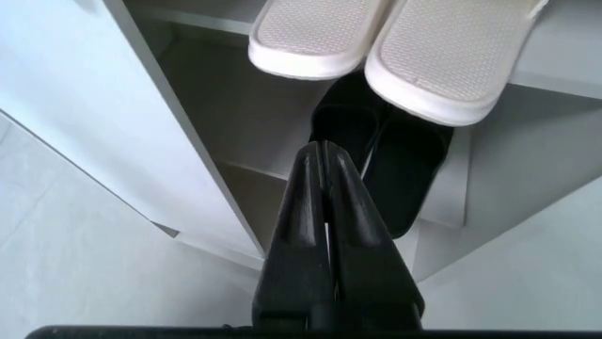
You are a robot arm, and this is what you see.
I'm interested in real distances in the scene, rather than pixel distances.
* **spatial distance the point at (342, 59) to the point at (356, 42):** 1.5 cm
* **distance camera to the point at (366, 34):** 20.7 cm
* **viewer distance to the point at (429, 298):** 66.9 cm
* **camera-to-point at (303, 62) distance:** 20.9 cm
